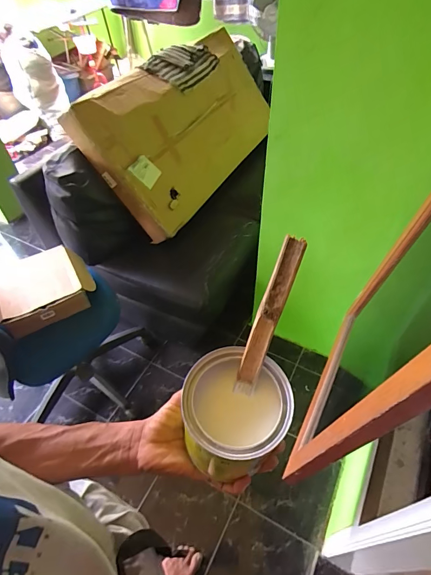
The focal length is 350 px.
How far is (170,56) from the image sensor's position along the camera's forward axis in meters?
1.694

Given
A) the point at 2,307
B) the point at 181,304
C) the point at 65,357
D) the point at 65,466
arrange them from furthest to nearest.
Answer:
the point at 181,304 → the point at 65,357 → the point at 2,307 → the point at 65,466

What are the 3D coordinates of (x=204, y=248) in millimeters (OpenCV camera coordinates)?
(-50, -182, 1581)

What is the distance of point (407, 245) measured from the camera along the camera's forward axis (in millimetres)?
869

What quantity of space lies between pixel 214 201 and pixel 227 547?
142.3 centimetres

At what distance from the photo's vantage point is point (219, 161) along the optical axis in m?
1.741

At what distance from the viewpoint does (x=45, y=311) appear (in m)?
1.184

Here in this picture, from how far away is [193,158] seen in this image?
161.8 cm

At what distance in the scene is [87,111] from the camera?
4.415 feet

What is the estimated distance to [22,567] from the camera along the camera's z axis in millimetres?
257

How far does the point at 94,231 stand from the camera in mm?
1402

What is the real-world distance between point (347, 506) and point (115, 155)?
5.167 feet

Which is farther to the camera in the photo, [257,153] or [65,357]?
[257,153]

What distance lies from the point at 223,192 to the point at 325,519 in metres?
1.447

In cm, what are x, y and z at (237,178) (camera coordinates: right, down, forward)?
(11.4, -57.1, 180.0)

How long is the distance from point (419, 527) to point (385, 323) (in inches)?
29.86

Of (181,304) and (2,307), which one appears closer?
(2,307)

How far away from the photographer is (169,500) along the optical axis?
1273 mm

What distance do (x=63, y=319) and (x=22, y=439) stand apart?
90.1 cm

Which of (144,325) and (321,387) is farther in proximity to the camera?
(144,325)

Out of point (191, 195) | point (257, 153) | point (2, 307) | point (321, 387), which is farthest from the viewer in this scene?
point (257, 153)

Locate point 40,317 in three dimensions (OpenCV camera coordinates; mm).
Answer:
(-583, 97, 1193)

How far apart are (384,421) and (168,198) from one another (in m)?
1.281
